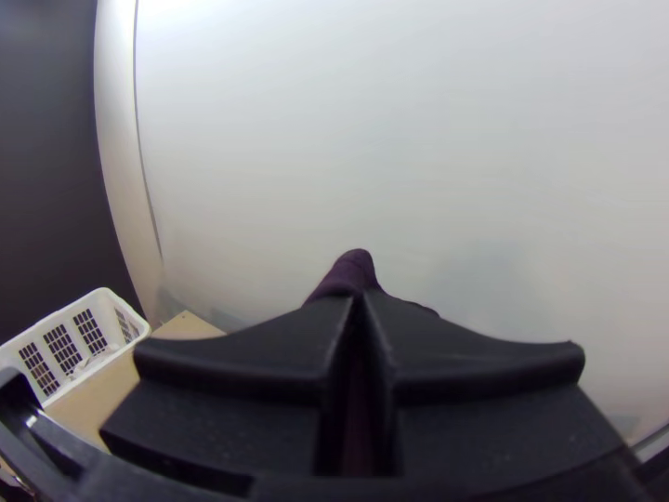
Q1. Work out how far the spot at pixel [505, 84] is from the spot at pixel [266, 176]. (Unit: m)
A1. 0.494

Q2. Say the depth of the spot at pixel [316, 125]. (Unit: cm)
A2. 54.5

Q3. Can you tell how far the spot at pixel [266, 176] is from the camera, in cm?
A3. 65.5

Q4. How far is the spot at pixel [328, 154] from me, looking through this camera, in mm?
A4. 557

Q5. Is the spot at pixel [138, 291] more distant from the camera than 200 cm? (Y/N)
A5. N

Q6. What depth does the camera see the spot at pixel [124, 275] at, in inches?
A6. 58.9

